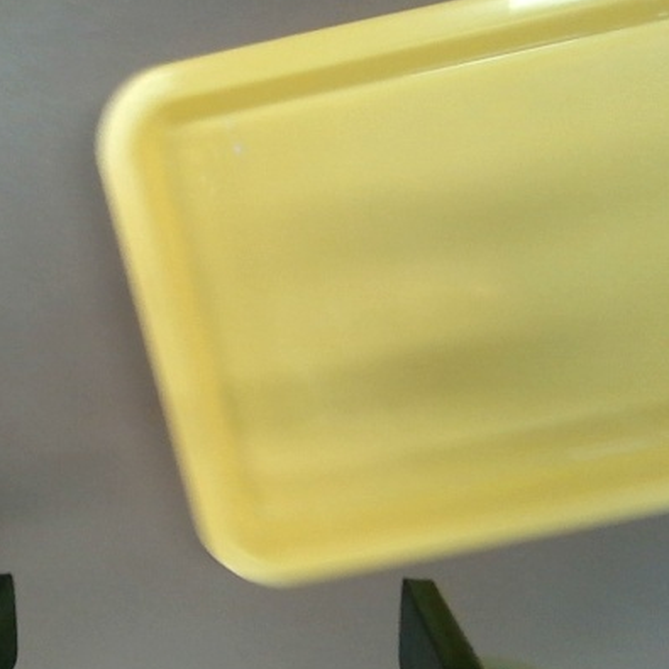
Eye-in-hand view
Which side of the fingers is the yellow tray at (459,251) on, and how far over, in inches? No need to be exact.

4 in right

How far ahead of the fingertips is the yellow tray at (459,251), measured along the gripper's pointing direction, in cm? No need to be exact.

17 cm

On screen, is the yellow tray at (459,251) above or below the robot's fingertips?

above

